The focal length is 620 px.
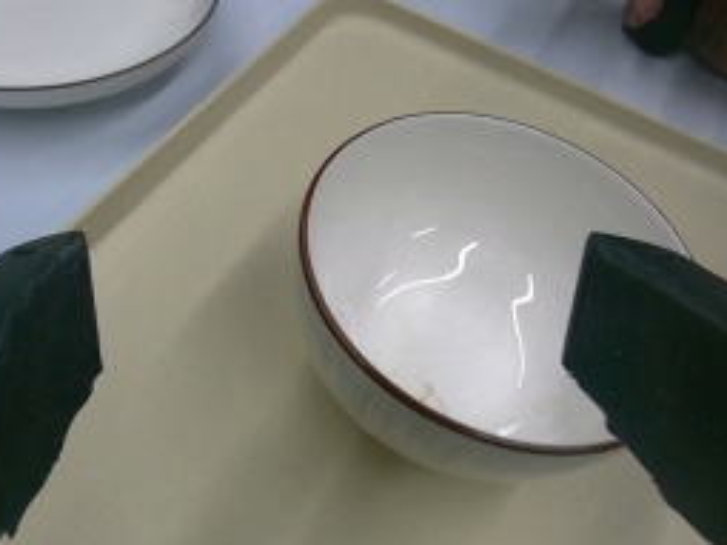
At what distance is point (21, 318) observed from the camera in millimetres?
65

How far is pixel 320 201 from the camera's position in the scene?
0.614 feet

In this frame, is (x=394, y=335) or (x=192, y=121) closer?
(x=394, y=335)

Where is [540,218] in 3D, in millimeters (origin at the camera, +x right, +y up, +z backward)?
(57, 17, -211)

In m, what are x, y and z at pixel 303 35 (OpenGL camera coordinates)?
(-0.031, 0.120, -0.317)

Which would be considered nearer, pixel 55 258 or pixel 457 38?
pixel 55 258

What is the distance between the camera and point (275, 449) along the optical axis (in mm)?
194

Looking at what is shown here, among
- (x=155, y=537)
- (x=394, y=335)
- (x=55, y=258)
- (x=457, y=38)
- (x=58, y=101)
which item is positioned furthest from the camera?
(x=457, y=38)

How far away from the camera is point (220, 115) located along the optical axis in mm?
271

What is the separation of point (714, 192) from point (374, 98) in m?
0.170

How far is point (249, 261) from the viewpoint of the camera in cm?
23.4

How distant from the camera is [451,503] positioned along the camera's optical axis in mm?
197

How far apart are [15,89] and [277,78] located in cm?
12.2

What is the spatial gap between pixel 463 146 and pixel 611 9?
0.269 m

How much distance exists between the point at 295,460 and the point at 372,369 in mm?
66

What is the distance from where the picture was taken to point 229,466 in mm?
187

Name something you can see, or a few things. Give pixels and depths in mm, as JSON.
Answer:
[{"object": "bowl", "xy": [486, 298], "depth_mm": 213}, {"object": "dish", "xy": [1, 18], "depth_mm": 285}]

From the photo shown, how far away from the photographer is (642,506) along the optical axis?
21.2 centimetres
